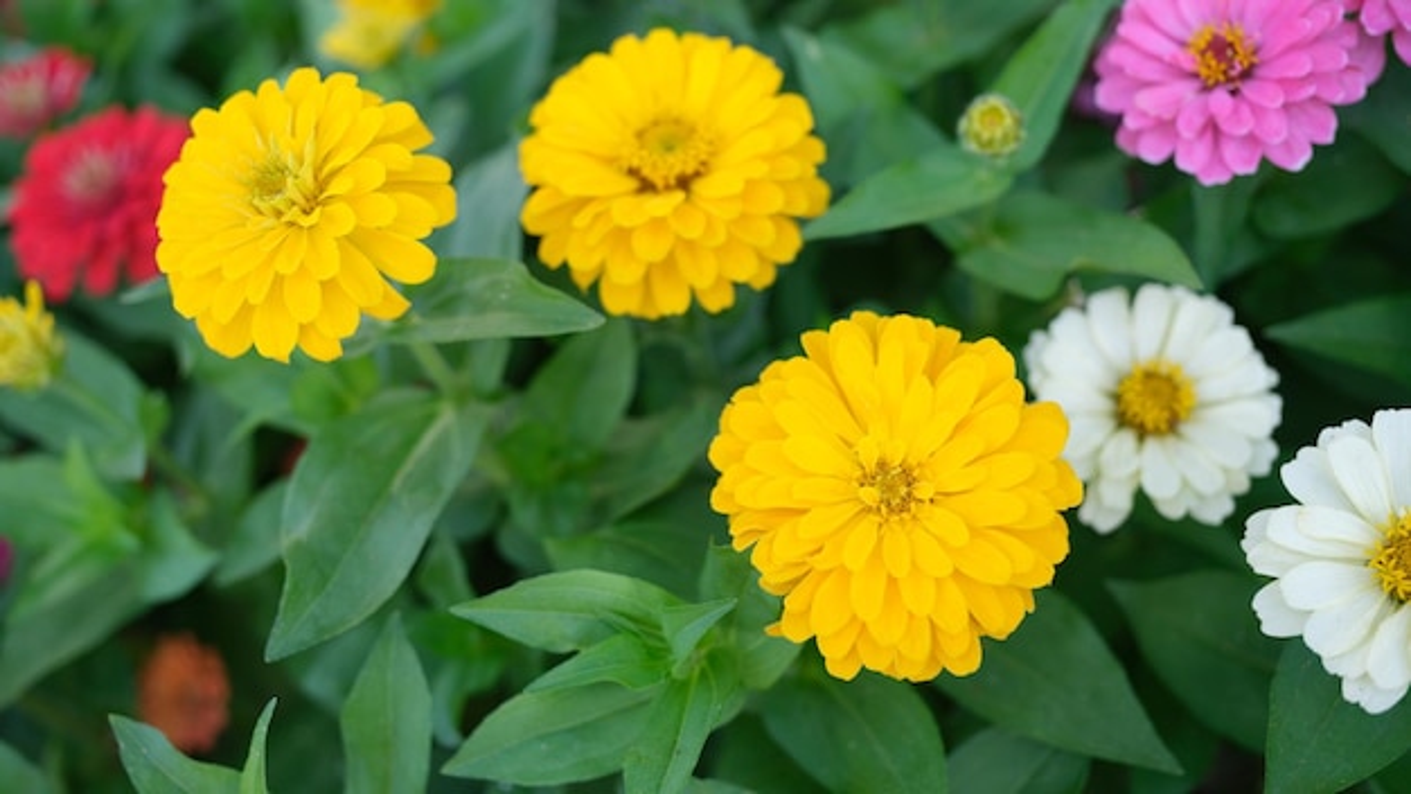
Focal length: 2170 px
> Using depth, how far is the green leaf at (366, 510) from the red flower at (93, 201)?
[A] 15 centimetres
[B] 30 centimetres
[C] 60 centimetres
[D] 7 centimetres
[A] 15 centimetres
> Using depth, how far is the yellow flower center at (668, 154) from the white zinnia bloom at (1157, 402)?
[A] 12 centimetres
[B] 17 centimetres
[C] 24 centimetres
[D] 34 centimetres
[A] 12 centimetres
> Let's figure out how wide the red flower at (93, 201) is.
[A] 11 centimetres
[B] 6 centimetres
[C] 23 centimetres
[B] 6 centimetres
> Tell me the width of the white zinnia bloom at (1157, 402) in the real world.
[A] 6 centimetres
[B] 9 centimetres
[A] 6 centimetres
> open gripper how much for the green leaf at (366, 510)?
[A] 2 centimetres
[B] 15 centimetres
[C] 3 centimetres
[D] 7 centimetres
[C] 3 centimetres
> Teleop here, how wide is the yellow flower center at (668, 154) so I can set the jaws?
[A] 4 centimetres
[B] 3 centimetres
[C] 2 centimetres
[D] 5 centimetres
[C] 2 centimetres
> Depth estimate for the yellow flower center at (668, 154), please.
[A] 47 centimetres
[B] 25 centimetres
[A] 47 centimetres
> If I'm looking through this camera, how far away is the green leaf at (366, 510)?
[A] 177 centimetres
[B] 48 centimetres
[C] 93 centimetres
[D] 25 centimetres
[B] 48 centimetres
